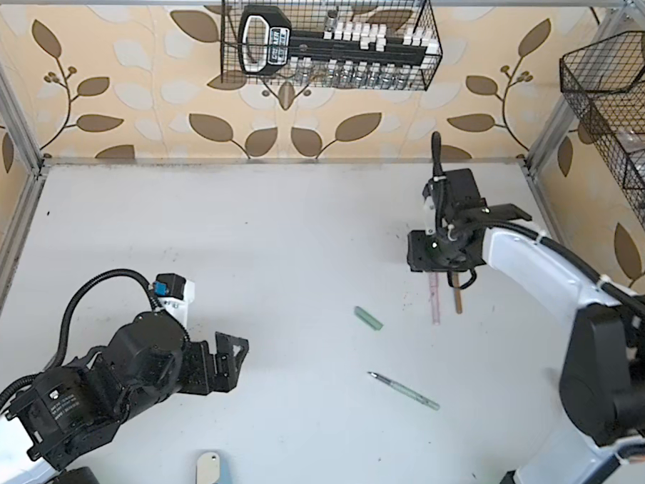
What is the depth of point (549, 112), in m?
1.151
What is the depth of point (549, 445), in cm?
59.7
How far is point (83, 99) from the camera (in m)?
1.132
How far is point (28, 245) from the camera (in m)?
1.100
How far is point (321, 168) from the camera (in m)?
1.228
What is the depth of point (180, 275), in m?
0.658
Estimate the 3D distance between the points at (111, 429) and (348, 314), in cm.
56.0
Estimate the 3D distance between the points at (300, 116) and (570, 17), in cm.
54.1
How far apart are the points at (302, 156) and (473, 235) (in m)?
0.638
